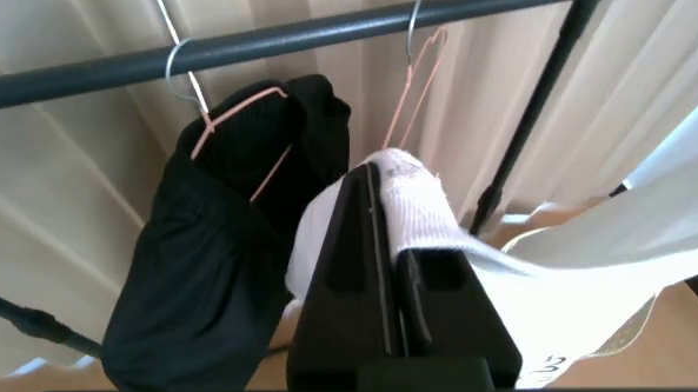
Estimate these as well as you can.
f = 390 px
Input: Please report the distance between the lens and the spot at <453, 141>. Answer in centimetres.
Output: It's roughly 101.6 cm from the lens.
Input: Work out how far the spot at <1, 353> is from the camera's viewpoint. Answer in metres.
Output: 1.085 m, roughly.
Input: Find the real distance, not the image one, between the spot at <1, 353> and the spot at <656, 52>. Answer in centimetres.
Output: My estimate is 188.1 cm.
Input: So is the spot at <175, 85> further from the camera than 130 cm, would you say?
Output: No.
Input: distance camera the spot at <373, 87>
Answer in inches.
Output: The spot at <373, 87> sits about 30.9 in away.
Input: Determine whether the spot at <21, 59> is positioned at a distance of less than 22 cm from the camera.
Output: No.
